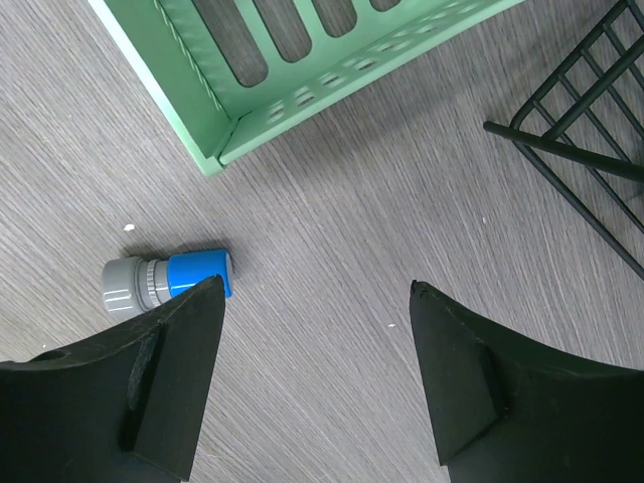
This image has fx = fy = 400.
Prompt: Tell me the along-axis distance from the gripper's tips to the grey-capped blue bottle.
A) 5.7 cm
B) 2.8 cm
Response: B) 2.8 cm

